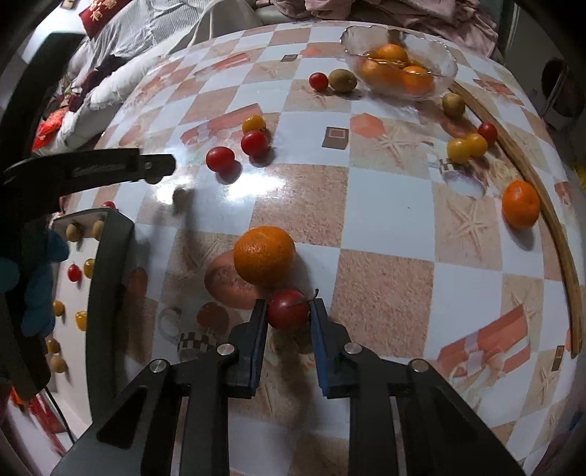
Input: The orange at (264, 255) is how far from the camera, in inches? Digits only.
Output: 4.7
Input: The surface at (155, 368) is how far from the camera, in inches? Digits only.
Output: 2.4
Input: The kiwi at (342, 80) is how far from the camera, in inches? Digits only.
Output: 6.4
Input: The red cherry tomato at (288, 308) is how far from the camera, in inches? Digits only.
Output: 4.5
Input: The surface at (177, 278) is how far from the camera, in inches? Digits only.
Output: 6.3
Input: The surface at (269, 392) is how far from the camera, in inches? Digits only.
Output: 4.9
